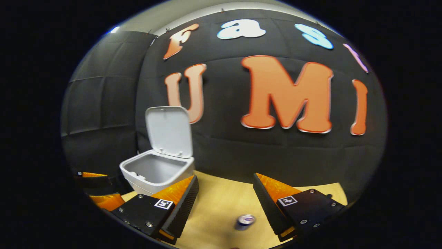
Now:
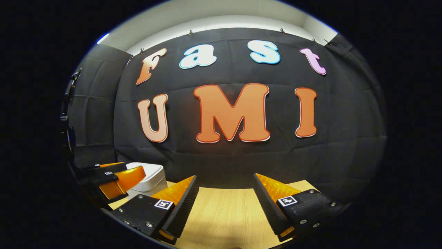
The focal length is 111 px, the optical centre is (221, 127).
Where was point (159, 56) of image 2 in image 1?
[190, 31]
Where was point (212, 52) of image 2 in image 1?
[258, 25]
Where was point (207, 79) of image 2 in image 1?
[256, 51]
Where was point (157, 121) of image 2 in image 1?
[190, 97]
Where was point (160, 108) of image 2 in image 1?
[194, 81]
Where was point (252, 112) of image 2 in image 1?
[317, 95]
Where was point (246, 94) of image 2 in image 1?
[309, 74]
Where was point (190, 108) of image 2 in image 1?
[237, 82]
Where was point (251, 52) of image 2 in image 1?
[302, 32]
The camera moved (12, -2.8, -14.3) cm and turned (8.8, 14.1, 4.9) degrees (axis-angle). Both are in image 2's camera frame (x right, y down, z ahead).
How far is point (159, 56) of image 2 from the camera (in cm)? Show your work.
Same point in image 1: (190, 31)
Lens distortion: too large to triangulate
Depth ≈ 61.2 cm
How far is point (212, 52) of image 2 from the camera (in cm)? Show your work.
Same point in image 1: (258, 25)
Lens distortion: too large to triangulate
Depth ≈ 58.5 cm
